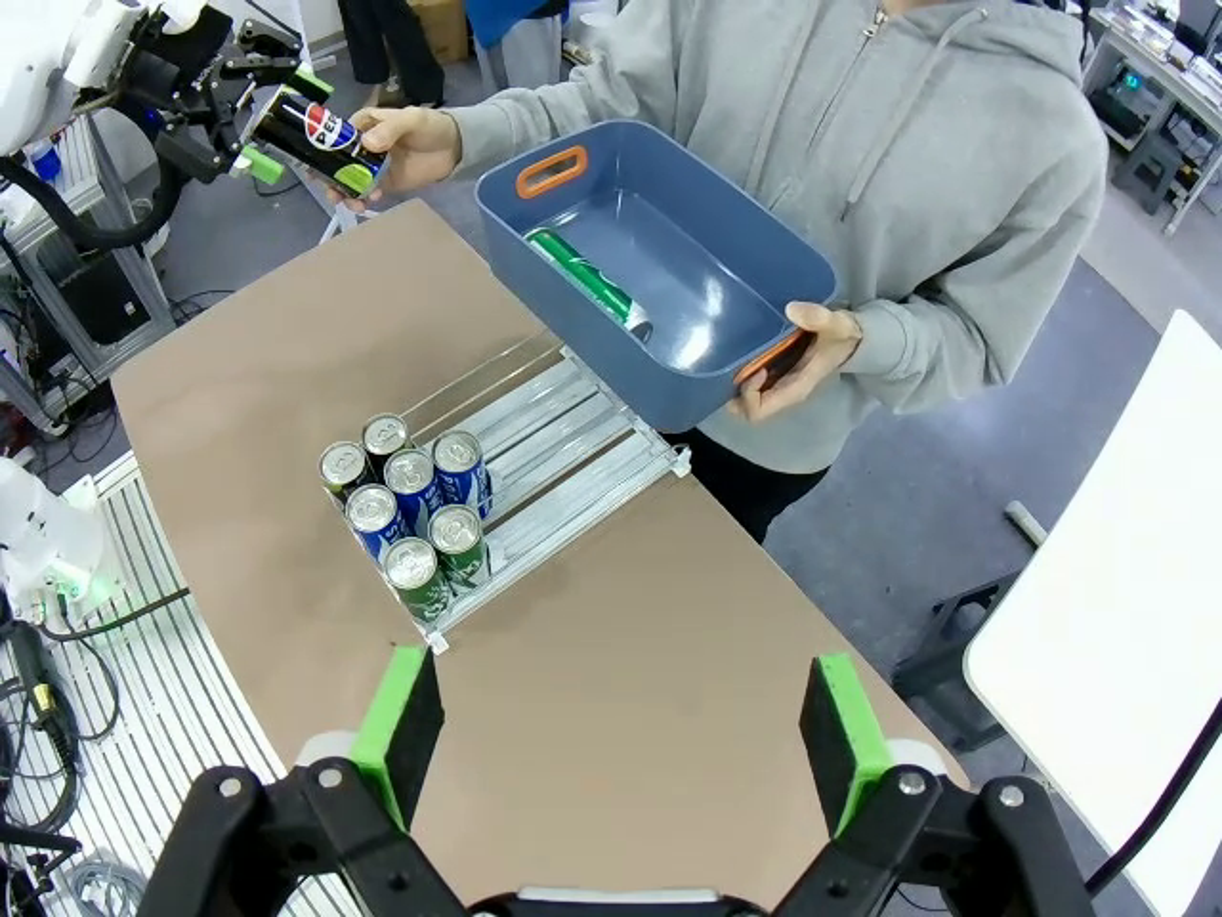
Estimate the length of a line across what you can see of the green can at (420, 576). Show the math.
True span: about 4.6 cm
Opposite edges: (397, 593), (437, 566)
Apparent span = sqrt((437 - 397)^2 + (593 - 566)^2) = 48 px
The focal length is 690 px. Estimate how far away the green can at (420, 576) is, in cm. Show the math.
Depth = focal length * true span / apparent span = 690 * 4.6 / 48 = 66.1 cm
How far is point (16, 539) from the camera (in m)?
0.692
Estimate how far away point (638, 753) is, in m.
0.690
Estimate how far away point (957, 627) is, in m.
1.674
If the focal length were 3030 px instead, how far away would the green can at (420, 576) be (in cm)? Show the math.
Depth = focal length * true span / apparent span = 3030 * 4.6 / 48 = 290.4 cm
